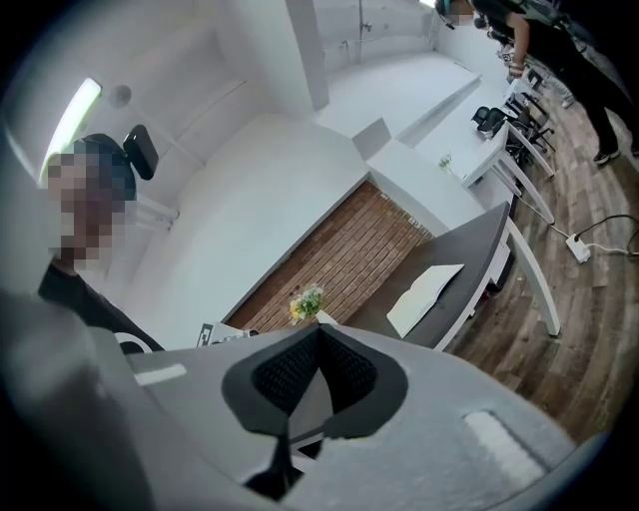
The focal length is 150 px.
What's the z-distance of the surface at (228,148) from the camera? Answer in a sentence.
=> Seen from the camera, the surface at (228,148) lies at a depth of 141.7 cm.
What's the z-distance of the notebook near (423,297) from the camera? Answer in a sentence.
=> Seen from the camera, the notebook near (423,297) lies at a depth of 41.0 cm.
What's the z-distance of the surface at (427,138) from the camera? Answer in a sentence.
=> Seen from the camera, the surface at (427,138) lies at a depth of 121.1 cm.
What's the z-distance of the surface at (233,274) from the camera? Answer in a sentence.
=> Seen from the camera, the surface at (233,274) lies at a depth of 109.7 cm.
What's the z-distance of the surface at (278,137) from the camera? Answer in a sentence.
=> Seen from the camera, the surface at (278,137) lies at a depth of 129.8 cm.
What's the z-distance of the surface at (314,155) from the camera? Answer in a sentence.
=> Seen from the camera, the surface at (314,155) lies at a depth of 117.3 cm.
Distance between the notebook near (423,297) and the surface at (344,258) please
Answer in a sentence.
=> As the crow flies, the notebook near (423,297) to the surface at (344,258) is 73.2 cm.
